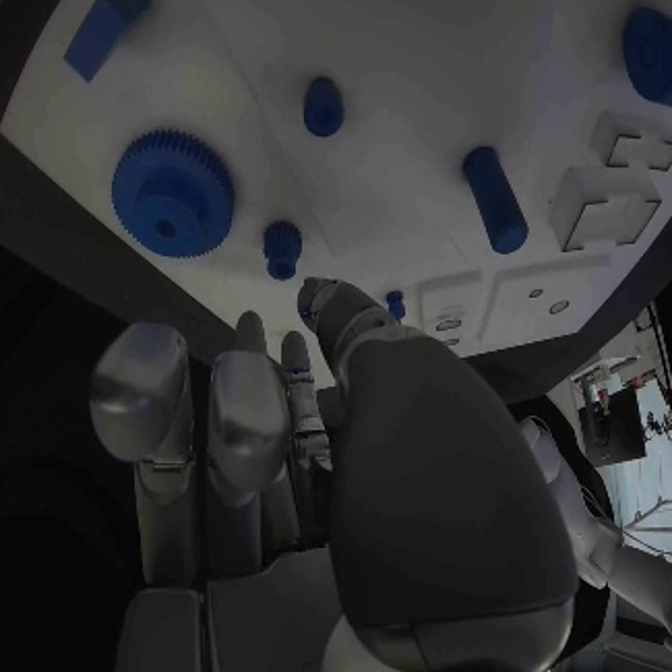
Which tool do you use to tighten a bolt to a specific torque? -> A torque wrench
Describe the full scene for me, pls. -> A grey and silver robotic hand is in the foreground, with its fingers near the edge of a pale work surface. Blue parts are spread over the surface, including a large gear, a smaller toothed piece and a cylindrical rod, with some pale fixtures off to the right. Another robotic hand or arm and a brighter background area show at the lower right.
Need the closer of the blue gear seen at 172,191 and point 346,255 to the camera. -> the blue gear seen at 172,191
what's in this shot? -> A grey robotic hand is reaching over a light-coloured board with several blue parts on it, including a toothed gear.
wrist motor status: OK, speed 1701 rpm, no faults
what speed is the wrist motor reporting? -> 1701 rpm
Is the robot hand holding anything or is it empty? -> The hand looks empty.
